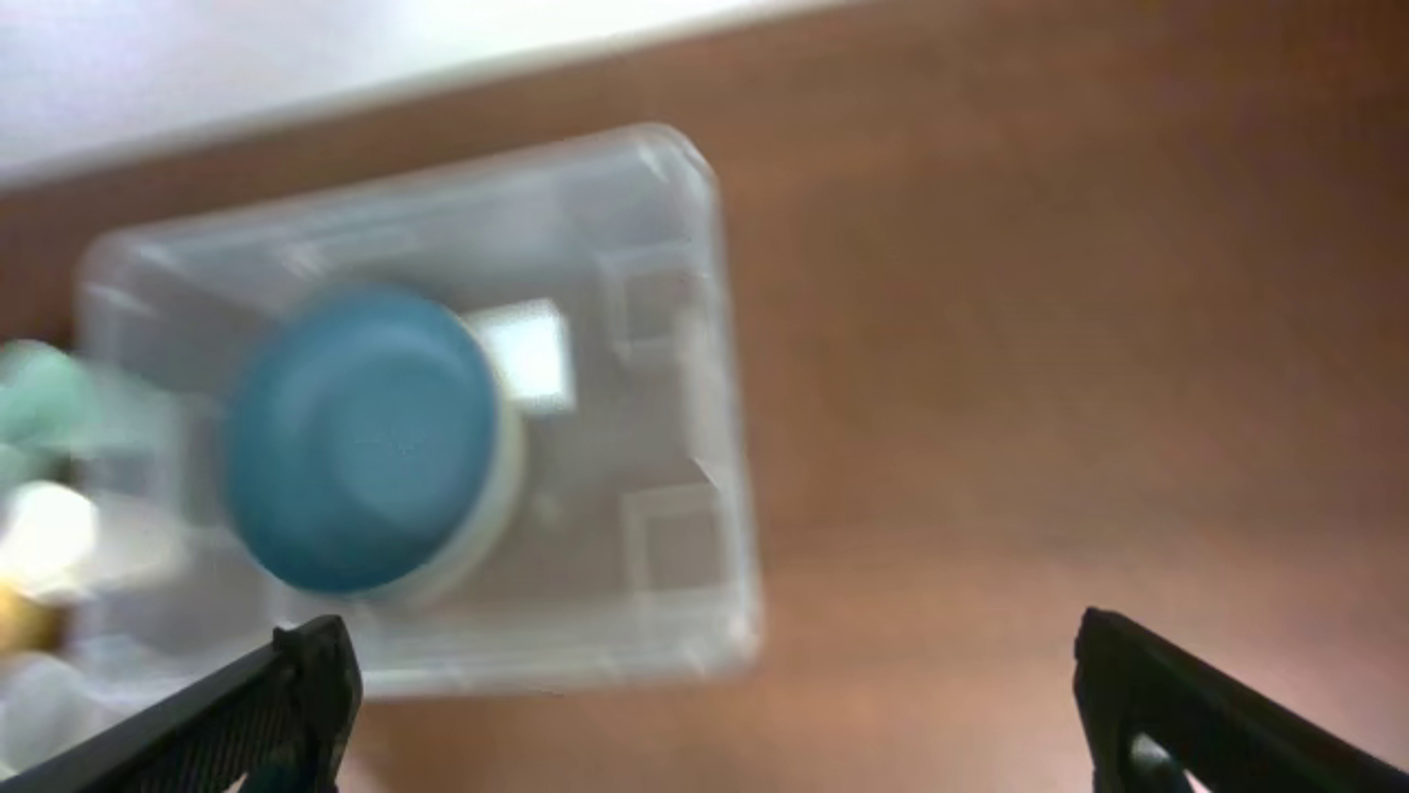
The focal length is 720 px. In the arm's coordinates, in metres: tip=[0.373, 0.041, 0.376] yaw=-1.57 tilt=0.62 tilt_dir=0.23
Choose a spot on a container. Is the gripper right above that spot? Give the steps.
Container: at (555, 239)
Spot straight below the gripper: (797, 549)
Gap right in the image ≈ -0.158 m
Gap up in the image ≈ 0.206 m
Image right, in the arm's axes = (cos(yaw), sin(yaw)) = (cos(-1.57), sin(-1.57)) = (0.001, -1.000)
Image up, in the arm's axes = (-sin(yaw), cos(yaw)) = (1.000, 0.001)
Move = gap right × image right + gap up × image up = -0.158 × (0.001, -1.000) + 0.206 × (1.000, 0.001) = (0.206, 0.158) m
Target = tip + move = (0.373, 0.041) + (0.206, 0.158) = (0.579, 0.199) m
Length of the move = √(0.206² + 0.158²) = 0.260 m
Lined up (within 0.02 m)? 0.260 ≥ 0.02, so no
